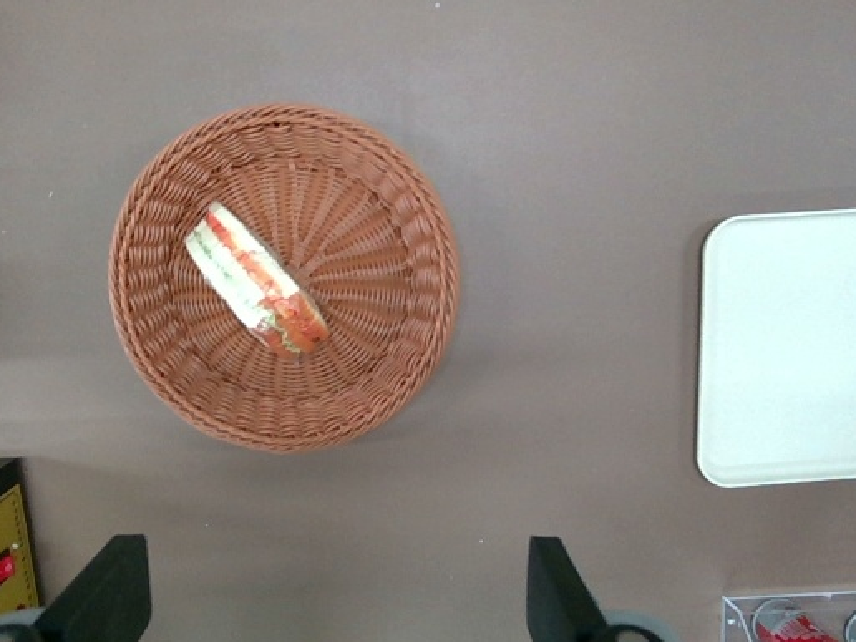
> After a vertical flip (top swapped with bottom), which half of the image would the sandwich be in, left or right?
left
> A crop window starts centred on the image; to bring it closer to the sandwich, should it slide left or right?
left
